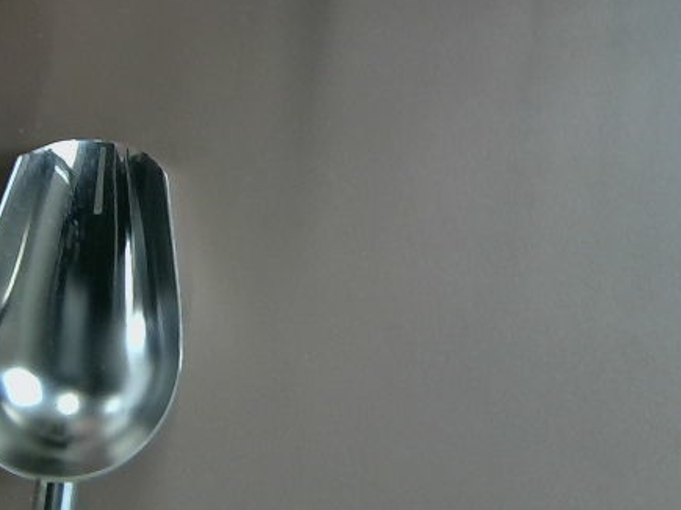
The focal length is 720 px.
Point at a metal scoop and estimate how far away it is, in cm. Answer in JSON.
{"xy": [68, 343], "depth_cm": 32.8}
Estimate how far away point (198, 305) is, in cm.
36.2
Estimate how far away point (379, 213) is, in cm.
36.9
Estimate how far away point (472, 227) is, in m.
0.37
